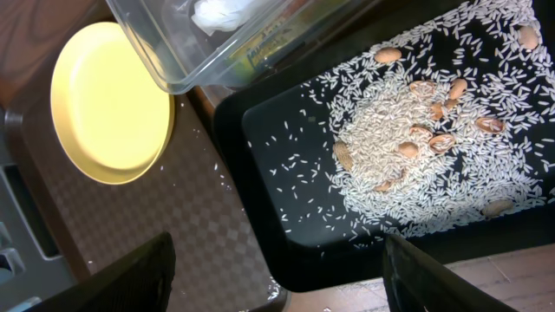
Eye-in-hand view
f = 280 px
How far off is the plate at 113,107 from the hand's fingertips?
A. 20.4 cm
B. 33.0 cm
=> B
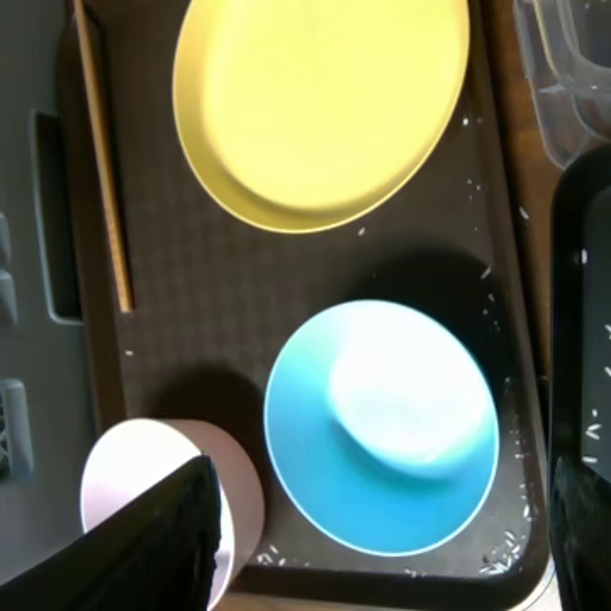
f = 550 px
How far off is the blue bowl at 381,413 from the hand's fingertips?
A. 20.6 cm
B. 42.2 cm
=> A
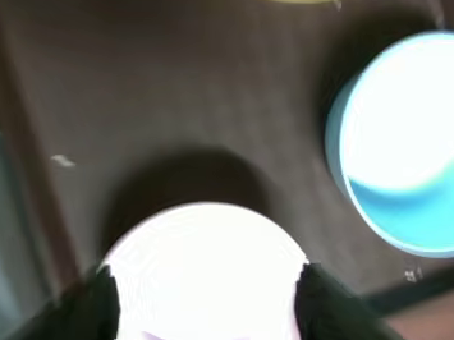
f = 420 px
How far off is the blue bowl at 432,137 from the hand's fingertips?
A. 42.0 cm
B. 23.2 cm
C. 12.8 cm
=> B
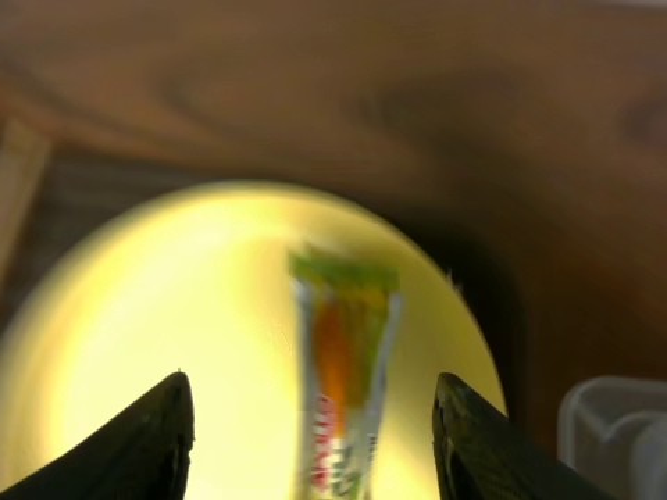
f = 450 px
How far off is the plate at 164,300 from the hand's fingertips?
A. 11.2 cm
B. 7.4 cm
=> A
